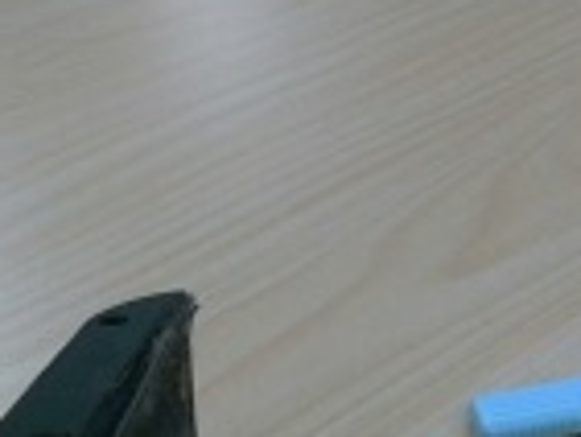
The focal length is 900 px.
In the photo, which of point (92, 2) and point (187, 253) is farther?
point (92, 2)

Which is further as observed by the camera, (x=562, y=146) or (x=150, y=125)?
(x=150, y=125)

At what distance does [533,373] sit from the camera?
0.624 feet

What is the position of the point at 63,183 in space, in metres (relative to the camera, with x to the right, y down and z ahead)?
(-0.066, -0.010, 0.274)

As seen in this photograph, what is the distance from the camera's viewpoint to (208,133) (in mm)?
291

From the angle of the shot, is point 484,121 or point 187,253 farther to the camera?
point 484,121

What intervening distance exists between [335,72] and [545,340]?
152 mm

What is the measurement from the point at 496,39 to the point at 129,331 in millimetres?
270

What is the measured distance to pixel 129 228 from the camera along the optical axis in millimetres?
252

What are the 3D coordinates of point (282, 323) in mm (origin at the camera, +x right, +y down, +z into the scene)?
(-2, 25, 213)

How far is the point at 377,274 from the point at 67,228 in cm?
8.9

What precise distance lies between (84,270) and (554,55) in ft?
0.595

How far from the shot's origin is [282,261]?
23.2 centimetres

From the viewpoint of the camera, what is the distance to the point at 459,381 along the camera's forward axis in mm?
190

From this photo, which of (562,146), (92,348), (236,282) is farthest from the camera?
(562,146)

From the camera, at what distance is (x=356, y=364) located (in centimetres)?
19.9

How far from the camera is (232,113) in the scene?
0.991ft

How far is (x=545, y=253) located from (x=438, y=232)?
1.14 inches

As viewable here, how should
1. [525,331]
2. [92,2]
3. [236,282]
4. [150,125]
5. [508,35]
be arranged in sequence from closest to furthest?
1. [525,331]
2. [236,282]
3. [150,125]
4. [508,35]
5. [92,2]

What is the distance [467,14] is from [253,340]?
196mm

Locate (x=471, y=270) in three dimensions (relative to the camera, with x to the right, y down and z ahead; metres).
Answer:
(0.046, 0.013, 0.222)

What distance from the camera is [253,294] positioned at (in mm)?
222

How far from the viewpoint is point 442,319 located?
0.681ft
